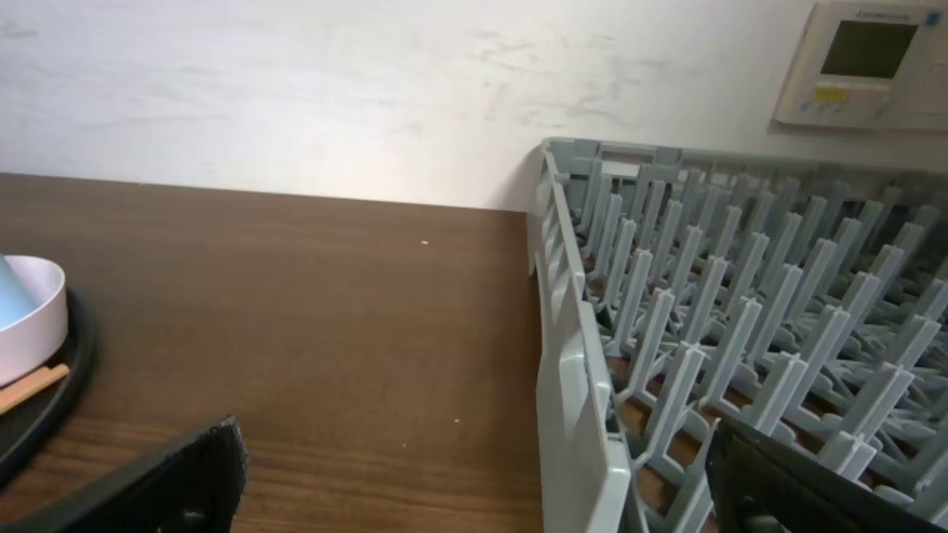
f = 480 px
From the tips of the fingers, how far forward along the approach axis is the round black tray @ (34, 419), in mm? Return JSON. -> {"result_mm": 151}
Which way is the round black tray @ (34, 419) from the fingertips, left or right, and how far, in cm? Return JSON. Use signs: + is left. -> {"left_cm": 26.6}
